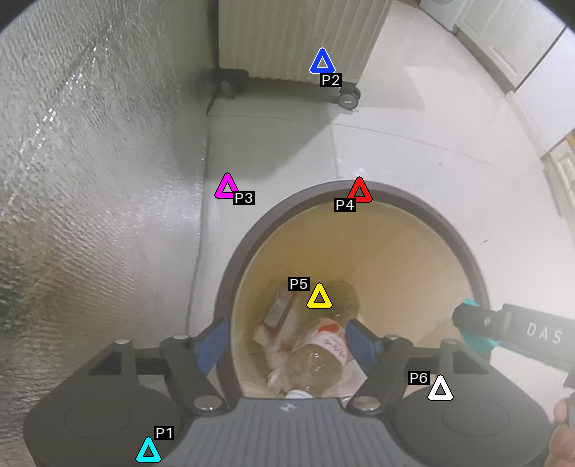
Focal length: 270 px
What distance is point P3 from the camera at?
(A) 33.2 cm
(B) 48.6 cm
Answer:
(B) 48.6 cm
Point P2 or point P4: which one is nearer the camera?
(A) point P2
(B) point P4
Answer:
(B) point P4
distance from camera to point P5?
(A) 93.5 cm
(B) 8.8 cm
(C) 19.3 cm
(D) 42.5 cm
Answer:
(D) 42.5 cm
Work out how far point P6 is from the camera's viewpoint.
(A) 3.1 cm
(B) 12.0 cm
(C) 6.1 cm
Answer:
(C) 6.1 cm
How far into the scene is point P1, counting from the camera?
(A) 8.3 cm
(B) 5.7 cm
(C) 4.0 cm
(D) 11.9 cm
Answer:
(C) 4.0 cm
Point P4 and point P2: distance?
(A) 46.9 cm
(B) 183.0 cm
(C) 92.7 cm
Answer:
(A) 46.9 cm
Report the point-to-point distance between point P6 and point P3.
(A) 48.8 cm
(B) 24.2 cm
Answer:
(A) 48.8 cm
